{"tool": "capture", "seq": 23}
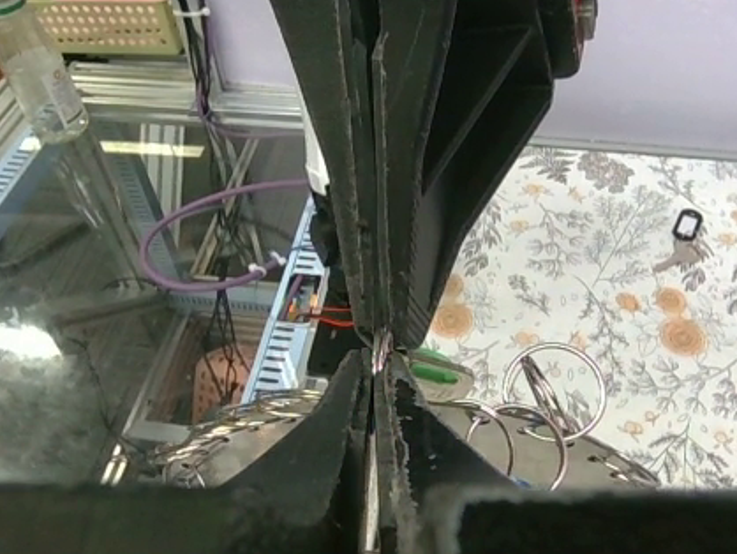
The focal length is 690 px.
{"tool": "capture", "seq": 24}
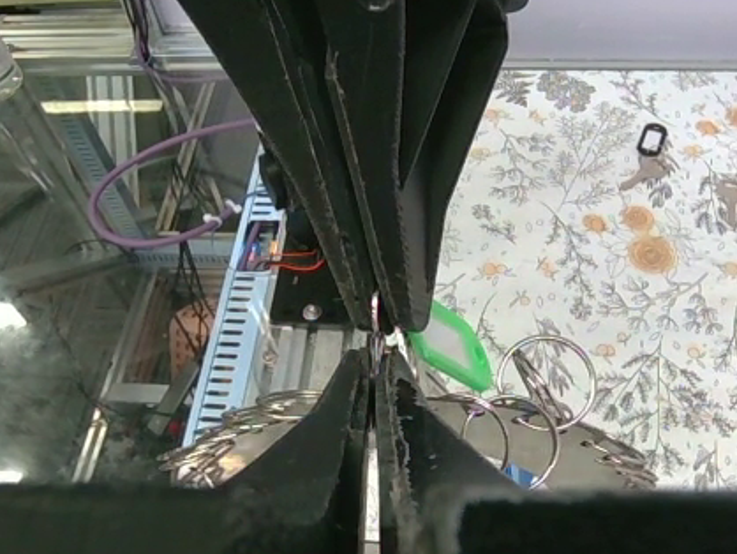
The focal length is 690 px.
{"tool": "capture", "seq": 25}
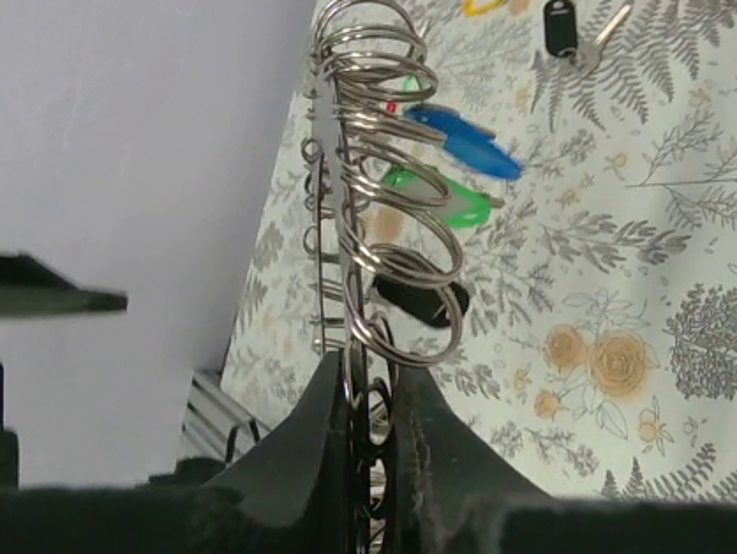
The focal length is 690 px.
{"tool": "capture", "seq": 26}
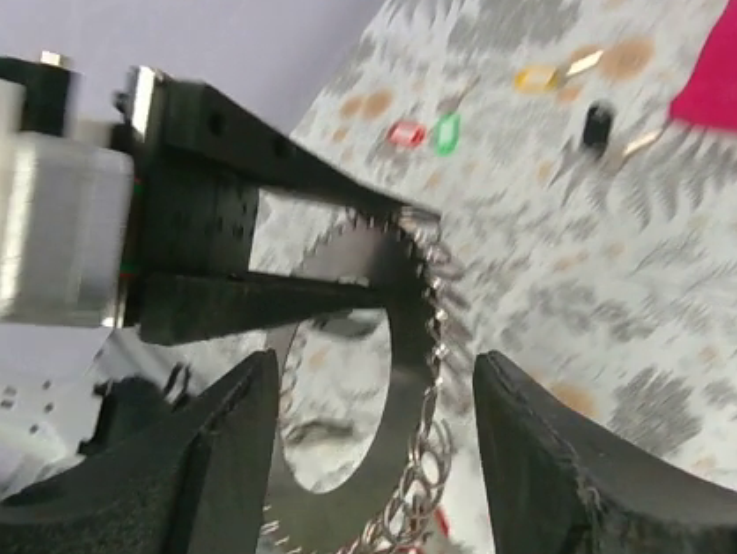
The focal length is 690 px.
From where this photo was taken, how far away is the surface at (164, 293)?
20.5 cm
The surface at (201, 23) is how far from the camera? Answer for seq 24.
12.7 cm
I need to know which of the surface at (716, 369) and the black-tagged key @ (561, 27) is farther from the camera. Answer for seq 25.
the black-tagged key @ (561, 27)
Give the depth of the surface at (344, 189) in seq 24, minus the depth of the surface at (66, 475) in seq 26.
6.1 cm
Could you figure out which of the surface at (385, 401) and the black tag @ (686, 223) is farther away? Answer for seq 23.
the black tag @ (686, 223)
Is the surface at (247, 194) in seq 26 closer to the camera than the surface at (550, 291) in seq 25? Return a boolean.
true
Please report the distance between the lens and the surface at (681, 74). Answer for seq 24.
71.4 cm
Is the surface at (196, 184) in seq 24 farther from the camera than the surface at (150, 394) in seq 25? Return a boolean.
false
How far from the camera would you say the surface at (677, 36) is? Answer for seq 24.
75.4 cm
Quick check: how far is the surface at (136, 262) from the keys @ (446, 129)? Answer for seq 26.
52.3 cm
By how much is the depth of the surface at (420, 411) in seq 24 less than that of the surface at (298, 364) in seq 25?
58.7 cm
